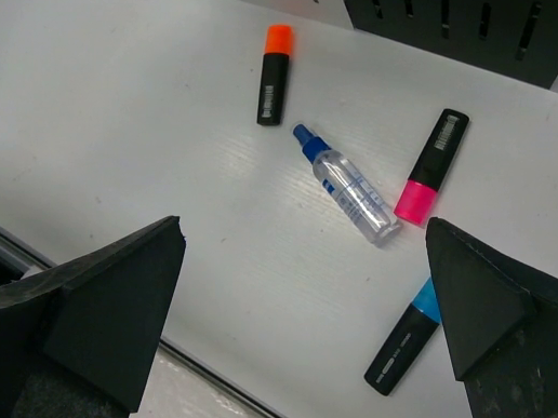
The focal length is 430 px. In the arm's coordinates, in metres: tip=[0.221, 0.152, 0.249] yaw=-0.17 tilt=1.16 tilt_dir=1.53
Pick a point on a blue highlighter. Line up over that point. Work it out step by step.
Blue highlighter: pixel (420, 321)
Going straight down, the gripper lands at: (394, 264)
Gap right in the picture ≈ 0.020 m
Gap up in the picture ≈ -0.045 m
Picture right, in the arm's axes = (cos(yaw), sin(yaw)) = (cos(-0.17), sin(-0.17)) = (0.986, -0.169)
Picture up, in the arm's axes = (-sin(yaw), cos(yaw)) = (0.169, 0.986)
Move = gap right · picture right + gap up · picture up = 0.020 · (0.986, -0.169) + (-0.045) · (0.169, 0.986) = (0.012, -0.048) m
New position = tip + move = (0.221, 0.152) + (0.012, -0.048) = (0.233, 0.104) m
Distance to move = √(0.012² + (-0.048)²) = 0.049 m
Lined up to begin with (within 0.02 m)? 0.049 ≥ 0.02, so no
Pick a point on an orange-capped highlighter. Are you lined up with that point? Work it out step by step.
Orange-capped highlighter: pixel (280, 35)
Going straight down, the gripper lands at: (394, 264)
Gap right in the picture ≈ -0.102 m
Gap up in the picture ≈ 0.228 m
Picture right, in the arm's axes = (cos(yaw), sin(yaw)) = (cos(-0.17), sin(-0.17)) = (0.986, -0.169)
Picture up, in the arm's axes = (-sin(yaw), cos(yaw)) = (0.169, 0.986)
Move = gap right · picture right + gap up · picture up = -0.102 · (0.986, -0.169) + 0.228 · (0.169, 0.986) = (-0.062, 0.242) m
New position = tip + move = (0.221, 0.152) + (-0.062, 0.242) = (0.159, 0.394) m
Distance to move = √((-0.062)² + 0.242²) = 0.250 m
Lined up (within 0.02 m)? 0.250 ≥ 0.02, so no
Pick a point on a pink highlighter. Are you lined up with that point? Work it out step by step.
Pink highlighter: pixel (432, 167)
Going straight down, the gripper lands at: (394, 264)
Gap right in the picture ≈ 0.037 m
Gap up in the picture ≈ 0.078 m
Picture right, in the arm's axes = (cos(yaw), sin(yaw)) = (cos(-0.17), sin(-0.17)) = (0.986, -0.169)
Picture up, in the arm's axes = (-sin(yaw), cos(yaw)) = (0.169, 0.986)
Move = gap right · picture right + gap up · picture up = 0.037 · (0.986, -0.169) + 0.078 · (0.169, 0.986) = (0.050, 0.071) m
New position = tip + move = (0.221, 0.152) + (0.050, 0.071) = (0.271, 0.223) m
Distance to move = √(0.050² + 0.071²) = 0.087 m
Lined up (within 0.02 m)? 0.087 ≥ 0.02, so no
